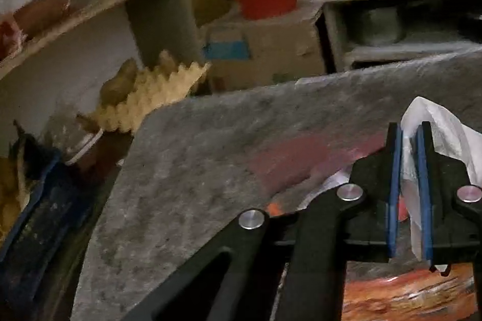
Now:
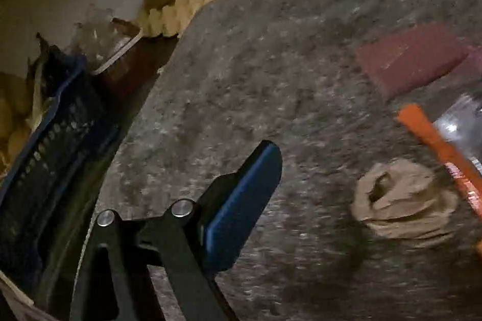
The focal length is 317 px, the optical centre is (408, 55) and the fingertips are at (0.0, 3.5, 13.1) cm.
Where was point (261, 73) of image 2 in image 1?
[189, 175]
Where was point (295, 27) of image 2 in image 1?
[213, 138]
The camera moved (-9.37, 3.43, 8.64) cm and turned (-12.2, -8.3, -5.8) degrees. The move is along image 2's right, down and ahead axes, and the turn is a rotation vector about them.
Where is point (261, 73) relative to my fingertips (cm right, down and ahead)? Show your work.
In image 1: (189, 175)
Lens distortion: too large to triangulate
Depth by eye ≈ 26.0 cm
Right of the camera ≈ -13.2 cm
Down from the camera ≈ 1.6 cm
Offset = (right, down, depth) − fingertips = (-13.2, 1.6, 26.0) − (0.0, 3.5, 13.1) = (-13.2, -1.9, 12.9) cm
If I closed now, would that point be between the fingertips? no
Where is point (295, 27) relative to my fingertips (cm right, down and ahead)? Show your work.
In image 1: (213, 138)
Lens distortion: too large to triangulate
Depth by eye ≈ 31.2 cm
Right of the camera ≈ -11.7 cm
Down from the camera ≈ -2.9 cm
Offset = (right, down, depth) − fingertips = (-11.7, -2.9, 31.2) − (0.0, 3.5, 13.1) = (-11.7, -6.4, 18.1) cm
If I closed now, would that point be between the fingertips? no
